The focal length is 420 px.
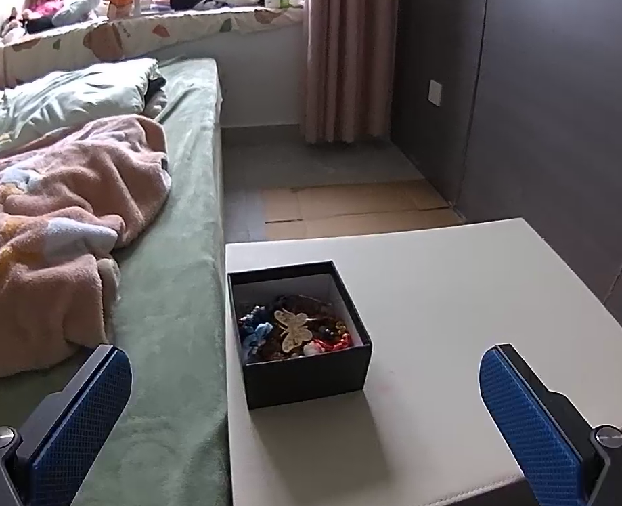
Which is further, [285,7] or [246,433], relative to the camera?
[285,7]

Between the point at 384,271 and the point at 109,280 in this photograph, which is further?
the point at 384,271

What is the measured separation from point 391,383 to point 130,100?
2.666 ft

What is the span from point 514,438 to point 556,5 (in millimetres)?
1085

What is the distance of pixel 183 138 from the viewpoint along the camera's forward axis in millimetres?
840

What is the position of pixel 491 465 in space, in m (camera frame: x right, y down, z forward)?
(0.146, 0.174, 0.285)

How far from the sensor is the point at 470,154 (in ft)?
4.319

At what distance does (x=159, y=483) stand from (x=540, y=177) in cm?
107.9

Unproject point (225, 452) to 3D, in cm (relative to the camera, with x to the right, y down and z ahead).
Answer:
(-6.8, 16.1, 30.5)

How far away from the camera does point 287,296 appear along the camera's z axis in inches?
16.44

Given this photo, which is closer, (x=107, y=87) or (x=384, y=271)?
(x=384, y=271)

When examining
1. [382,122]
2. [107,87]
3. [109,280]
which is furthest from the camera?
[382,122]

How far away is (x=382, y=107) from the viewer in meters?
1.833

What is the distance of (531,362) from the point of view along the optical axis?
37.3 cm

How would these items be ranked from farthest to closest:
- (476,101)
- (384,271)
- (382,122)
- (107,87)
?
(382,122) > (476,101) > (107,87) > (384,271)

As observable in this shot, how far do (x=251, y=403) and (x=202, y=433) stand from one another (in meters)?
0.049

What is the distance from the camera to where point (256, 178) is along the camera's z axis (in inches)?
65.28

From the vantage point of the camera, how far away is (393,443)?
311 mm

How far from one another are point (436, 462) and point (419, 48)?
1633mm

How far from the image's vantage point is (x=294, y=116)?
75.54 inches

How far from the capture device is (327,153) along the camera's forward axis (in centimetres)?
187.4

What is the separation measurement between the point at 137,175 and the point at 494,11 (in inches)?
43.33

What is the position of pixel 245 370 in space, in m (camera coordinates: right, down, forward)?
(-0.049, 0.088, 0.303)
